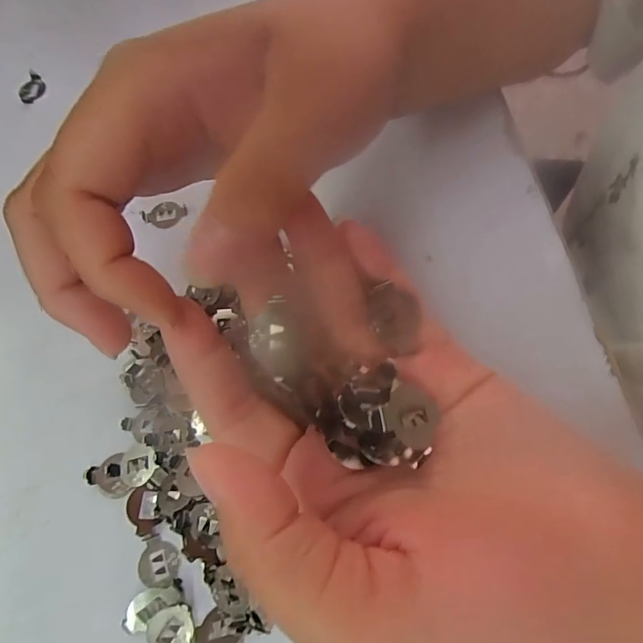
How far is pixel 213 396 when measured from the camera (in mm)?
130

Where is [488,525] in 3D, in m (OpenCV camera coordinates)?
(0.035, 0.043, 0.097)

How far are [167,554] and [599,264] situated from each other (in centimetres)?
25.1

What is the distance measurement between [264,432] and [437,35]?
19.0 centimetres

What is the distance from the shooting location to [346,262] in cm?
13.5

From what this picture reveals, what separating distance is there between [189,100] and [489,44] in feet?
0.626

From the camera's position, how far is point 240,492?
3.67 inches

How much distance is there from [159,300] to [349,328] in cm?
5.3

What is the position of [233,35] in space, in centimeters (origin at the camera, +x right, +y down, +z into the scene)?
(-2.2, -7.3, 11.9)

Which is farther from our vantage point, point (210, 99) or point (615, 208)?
point (615, 208)

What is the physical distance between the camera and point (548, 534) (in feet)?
0.315

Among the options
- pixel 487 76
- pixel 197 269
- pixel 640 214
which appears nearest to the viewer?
pixel 197 269

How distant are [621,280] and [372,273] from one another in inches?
6.41

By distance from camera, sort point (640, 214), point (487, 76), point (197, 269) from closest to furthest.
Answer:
point (197, 269)
point (640, 214)
point (487, 76)

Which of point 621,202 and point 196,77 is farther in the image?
point 621,202

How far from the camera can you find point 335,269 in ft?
0.438

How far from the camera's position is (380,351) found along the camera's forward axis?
0.442 feet

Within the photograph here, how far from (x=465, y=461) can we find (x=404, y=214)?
13.8 centimetres

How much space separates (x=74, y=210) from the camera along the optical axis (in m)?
0.108

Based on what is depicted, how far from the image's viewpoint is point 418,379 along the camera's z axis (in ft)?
0.429

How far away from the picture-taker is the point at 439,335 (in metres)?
0.140

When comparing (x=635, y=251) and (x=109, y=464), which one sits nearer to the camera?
(x=109, y=464)

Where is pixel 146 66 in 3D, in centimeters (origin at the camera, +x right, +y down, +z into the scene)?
(-4.1, -6.0, 11.0)
